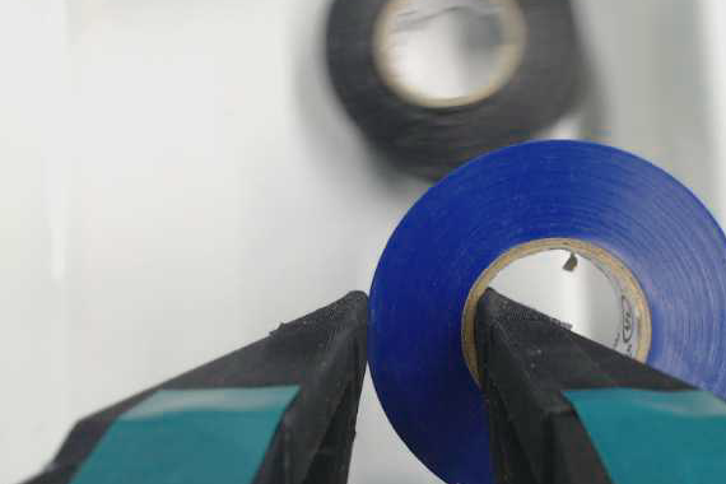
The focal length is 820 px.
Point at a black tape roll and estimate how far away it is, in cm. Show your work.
Pixel: (428, 139)
Endpoints: (331, 81), (578, 81)
Span in the image = 578 − 331 = 247 px
Real span ≈ 6.4 cm
Distance = focal length × real span ÷ span in the image = 820 × 6.4 ÷ 247 = 21.2 cm
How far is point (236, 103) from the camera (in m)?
0.24
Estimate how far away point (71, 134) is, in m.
0.25
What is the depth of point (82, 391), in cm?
24.4
